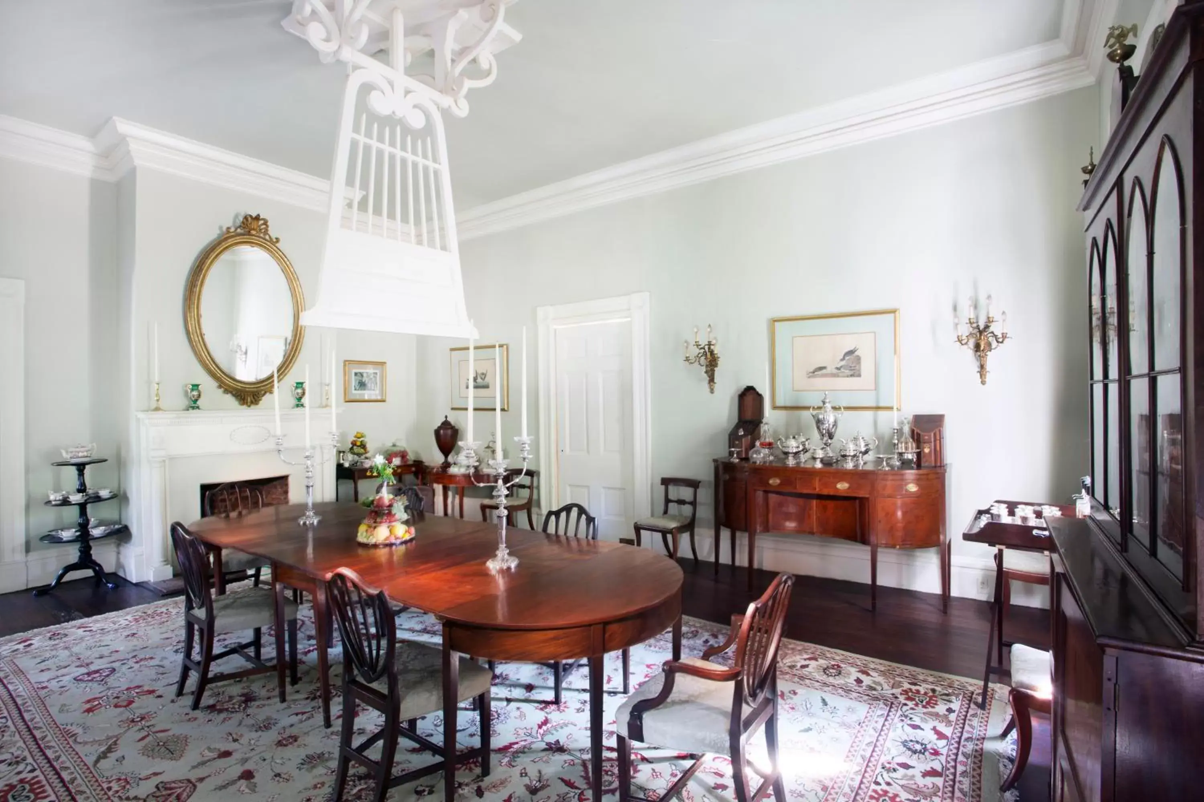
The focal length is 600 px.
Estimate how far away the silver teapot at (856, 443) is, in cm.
414.5
